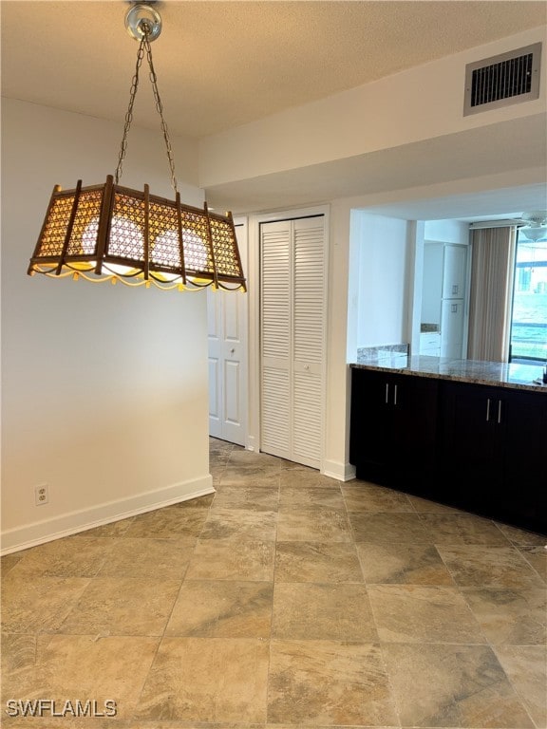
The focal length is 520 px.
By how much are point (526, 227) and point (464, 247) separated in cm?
138

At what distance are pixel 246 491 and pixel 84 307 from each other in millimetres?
1813

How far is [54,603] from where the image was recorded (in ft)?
8.22

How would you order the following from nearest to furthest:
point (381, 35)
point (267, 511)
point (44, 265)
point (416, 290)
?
point (44, 265) → point (381, 35) → point (267, 511) → point (416, 290)

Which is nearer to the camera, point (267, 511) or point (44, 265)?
point (44, 265)

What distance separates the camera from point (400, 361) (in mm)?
4289

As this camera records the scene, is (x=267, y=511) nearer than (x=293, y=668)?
No

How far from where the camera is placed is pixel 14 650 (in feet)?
7.11

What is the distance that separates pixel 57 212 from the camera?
1.79m

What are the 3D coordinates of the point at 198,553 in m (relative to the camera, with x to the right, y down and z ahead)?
(-0.44, 1.10, 3.00)

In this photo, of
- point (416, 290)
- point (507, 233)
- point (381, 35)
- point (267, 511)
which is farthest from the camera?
point (507, 233)

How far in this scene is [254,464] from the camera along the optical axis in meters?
4.57

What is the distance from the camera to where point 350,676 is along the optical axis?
2041mm

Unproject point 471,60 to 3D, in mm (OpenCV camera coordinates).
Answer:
(847, -1302, 2213)

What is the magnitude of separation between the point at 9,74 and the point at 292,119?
1.46m

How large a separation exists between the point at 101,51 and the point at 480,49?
163 cm

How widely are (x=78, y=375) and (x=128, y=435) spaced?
0.55 metres

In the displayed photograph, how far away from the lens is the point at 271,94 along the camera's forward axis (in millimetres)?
2711

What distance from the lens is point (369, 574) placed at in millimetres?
2789

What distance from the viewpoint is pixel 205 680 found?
2.02 m

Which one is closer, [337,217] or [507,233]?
[337,217]

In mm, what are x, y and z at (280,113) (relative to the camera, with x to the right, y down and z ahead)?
(41, -1459, 3004)

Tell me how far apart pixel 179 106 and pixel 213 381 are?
2.91m
